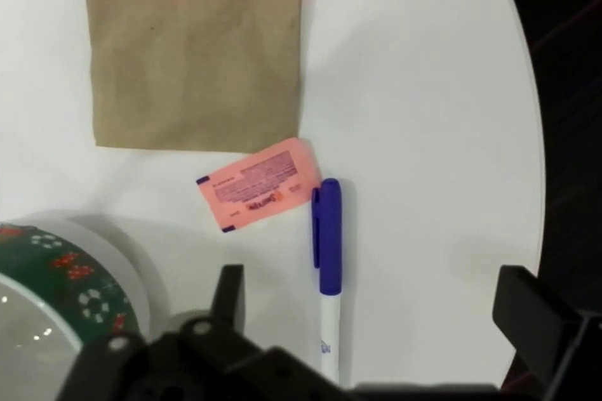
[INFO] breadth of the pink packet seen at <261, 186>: 3 centimetres
